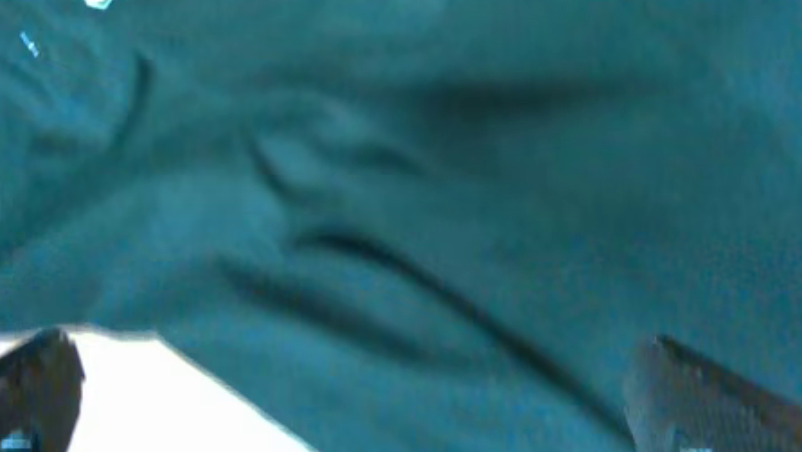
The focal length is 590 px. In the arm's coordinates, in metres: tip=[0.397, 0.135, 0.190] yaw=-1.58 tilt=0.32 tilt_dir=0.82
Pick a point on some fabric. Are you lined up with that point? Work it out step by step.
Fabric: pixel (455, 132)
Going straight down, the gripper lands at: (450, 139)
Offset right in the image: about 0.002 m
Offset up in the image: about 0.004 m
Image right, in the arm's axes = (cos(yaw), sin(yaw)) = (cos(-1.58), sin(-1.58)) = (-0.009, -1.000)
Image up, in the arm's axes = (-sin(yaw), cos(yaw)) = (1.000, -0.009)
Move = offset right * image right + offset up * image up = 0.002 * (-0.009, -1.000) + 0.004 * (1.000, -0.009) = (0.004, -0.002) m
Goal = tip + move = (0.397, 0.135) + (0.004, -0.002) = (0.401, 0.133) m
Length of the move = sqrt(0.004^2 + (-0.002)^2) = 0.004 m
Lined up (within 0.02 m)? 0.004 < 0.02, so yes
